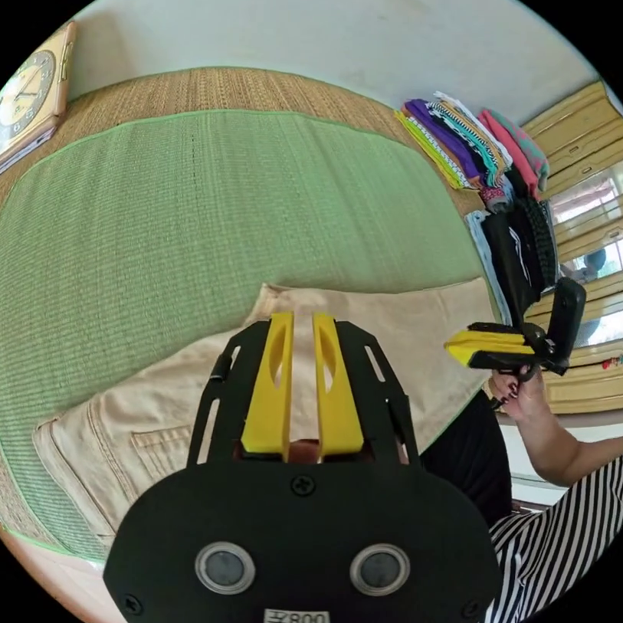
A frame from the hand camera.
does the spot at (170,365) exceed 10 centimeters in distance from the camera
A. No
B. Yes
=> B.
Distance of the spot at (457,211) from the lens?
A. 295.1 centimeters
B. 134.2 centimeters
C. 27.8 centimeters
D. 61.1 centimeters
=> D.
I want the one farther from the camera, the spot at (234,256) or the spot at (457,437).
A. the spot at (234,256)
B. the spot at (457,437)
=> B.
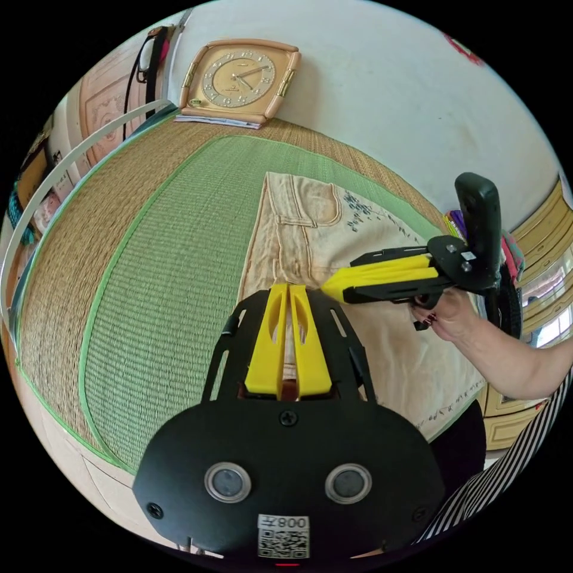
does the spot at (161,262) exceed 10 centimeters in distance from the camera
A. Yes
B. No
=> A.
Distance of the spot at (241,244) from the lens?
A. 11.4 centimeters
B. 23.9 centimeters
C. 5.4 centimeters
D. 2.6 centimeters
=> B.
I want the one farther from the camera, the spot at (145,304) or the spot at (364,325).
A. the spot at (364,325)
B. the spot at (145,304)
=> A.
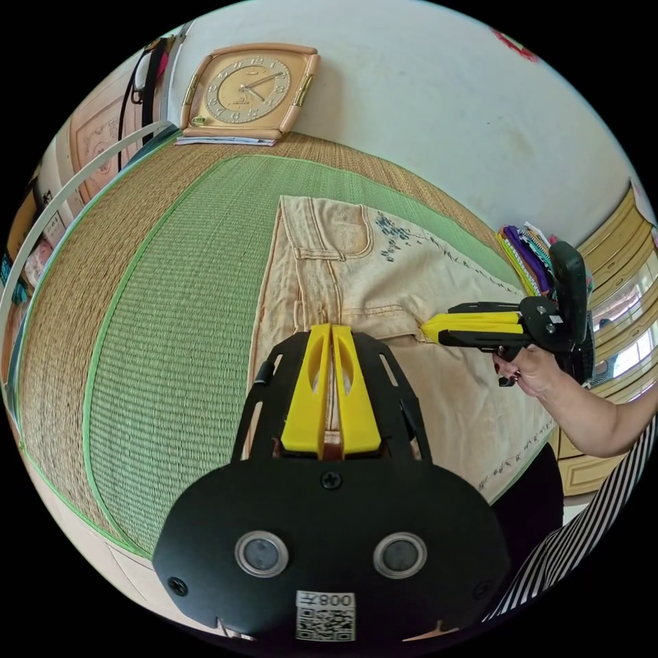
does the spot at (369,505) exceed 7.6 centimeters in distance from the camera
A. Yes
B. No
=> B.
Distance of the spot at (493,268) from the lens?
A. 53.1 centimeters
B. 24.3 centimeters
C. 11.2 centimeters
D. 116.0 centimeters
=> A.
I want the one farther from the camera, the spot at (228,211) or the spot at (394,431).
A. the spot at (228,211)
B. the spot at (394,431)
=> A.
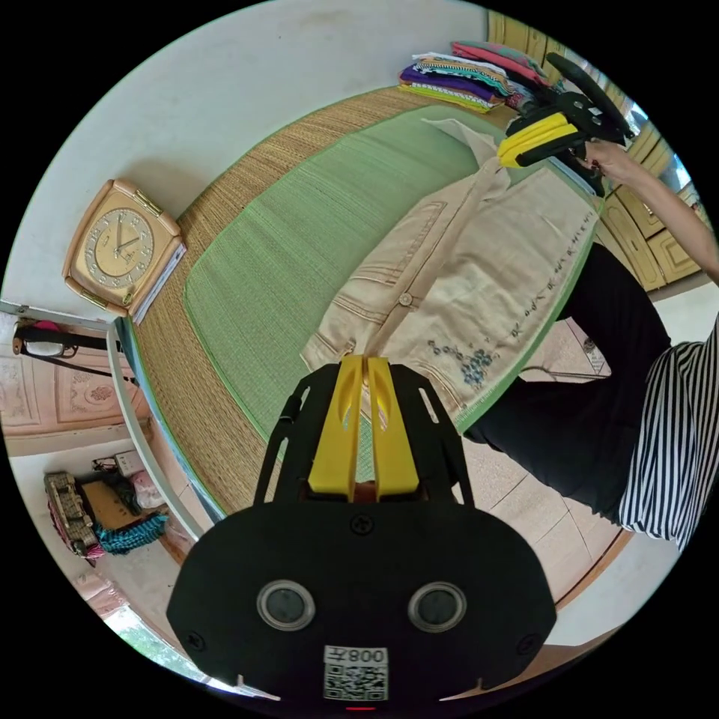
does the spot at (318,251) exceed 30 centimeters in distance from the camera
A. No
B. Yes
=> B.
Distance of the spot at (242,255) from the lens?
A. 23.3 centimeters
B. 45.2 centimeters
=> B.
